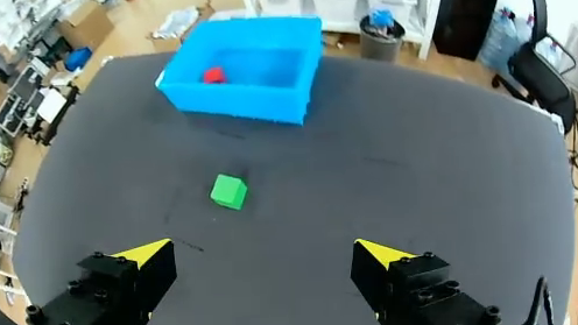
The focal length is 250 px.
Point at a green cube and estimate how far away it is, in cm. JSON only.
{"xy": [230, 189], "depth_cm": 27.3}
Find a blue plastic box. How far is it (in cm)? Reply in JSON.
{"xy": [268, 57], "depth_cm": 40.2}
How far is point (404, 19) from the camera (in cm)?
111.7
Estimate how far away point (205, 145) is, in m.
0.346
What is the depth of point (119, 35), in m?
2.260
